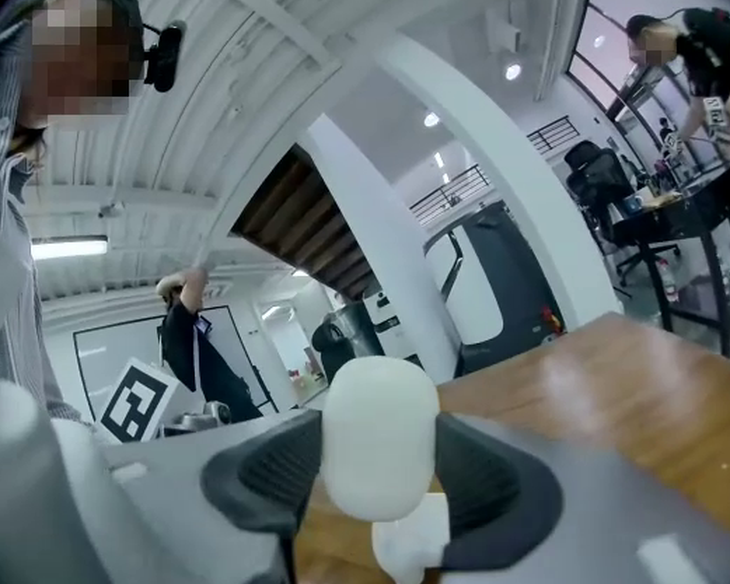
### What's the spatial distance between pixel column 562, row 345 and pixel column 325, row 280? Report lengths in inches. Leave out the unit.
117.2

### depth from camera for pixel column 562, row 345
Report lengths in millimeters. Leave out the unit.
372

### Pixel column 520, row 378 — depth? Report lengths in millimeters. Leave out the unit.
369

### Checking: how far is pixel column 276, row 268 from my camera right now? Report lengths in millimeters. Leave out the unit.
3315

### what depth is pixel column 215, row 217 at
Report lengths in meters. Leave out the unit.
1.856

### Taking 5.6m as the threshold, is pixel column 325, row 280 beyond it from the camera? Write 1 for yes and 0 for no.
0

